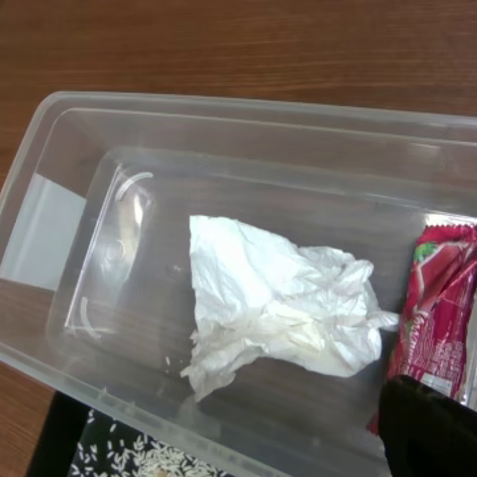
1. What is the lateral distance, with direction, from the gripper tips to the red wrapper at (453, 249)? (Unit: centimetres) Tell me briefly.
That's 16.5 centimetres right.
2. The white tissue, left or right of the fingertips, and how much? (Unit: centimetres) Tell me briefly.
It's 7.1 centimetres right.
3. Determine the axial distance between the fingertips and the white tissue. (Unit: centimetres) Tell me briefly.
It's 15.3 centimetres.
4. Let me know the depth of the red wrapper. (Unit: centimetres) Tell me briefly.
About 25.4 centimetres from the camera.
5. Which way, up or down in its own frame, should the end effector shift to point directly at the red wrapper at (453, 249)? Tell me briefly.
Move the gripper down.
